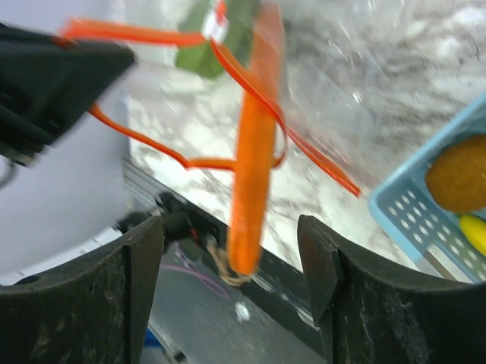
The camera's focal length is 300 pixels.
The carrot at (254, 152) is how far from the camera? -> 212 mm
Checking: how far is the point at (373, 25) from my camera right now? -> 299 mm
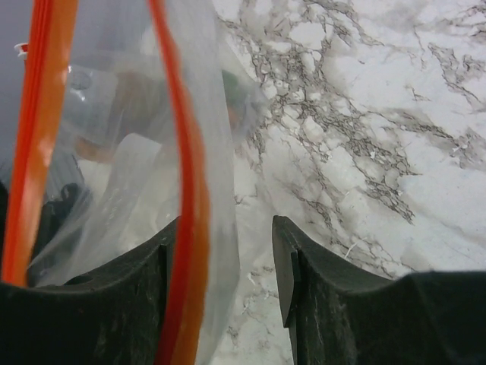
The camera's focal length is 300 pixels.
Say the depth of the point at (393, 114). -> 366 mm
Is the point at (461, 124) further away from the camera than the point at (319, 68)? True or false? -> False
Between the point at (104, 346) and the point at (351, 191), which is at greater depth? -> The point at (351, 191)
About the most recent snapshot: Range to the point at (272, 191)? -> 410 mm
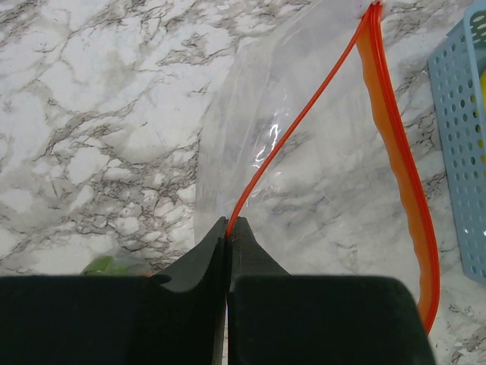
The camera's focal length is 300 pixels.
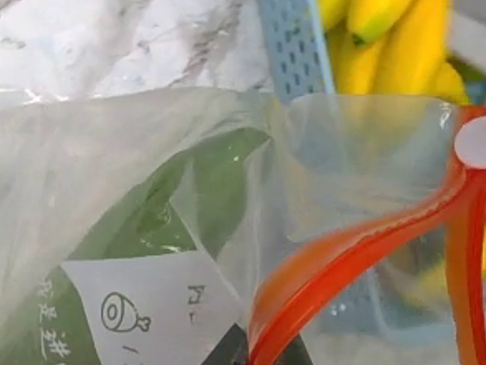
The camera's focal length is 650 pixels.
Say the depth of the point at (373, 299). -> 363 mm
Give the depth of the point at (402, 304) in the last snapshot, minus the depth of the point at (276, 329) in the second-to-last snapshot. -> 327 mm
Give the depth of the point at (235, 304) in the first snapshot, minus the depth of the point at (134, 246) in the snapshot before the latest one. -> 222 mm
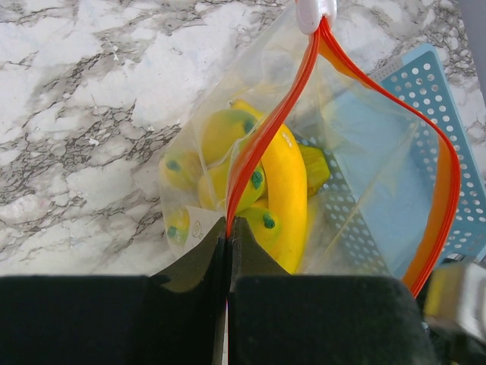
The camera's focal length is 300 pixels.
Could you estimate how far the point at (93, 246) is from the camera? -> 282 mm
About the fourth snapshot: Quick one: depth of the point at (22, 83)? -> 405 mm
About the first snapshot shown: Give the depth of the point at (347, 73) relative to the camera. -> 329 mm
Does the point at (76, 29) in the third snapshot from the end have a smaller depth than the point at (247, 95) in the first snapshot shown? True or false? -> False
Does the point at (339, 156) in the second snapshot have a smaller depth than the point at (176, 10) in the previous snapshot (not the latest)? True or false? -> True
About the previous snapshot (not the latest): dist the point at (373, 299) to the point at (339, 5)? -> 183 mm
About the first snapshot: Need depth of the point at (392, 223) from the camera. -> 252 mm
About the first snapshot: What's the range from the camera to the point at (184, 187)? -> 623 mm
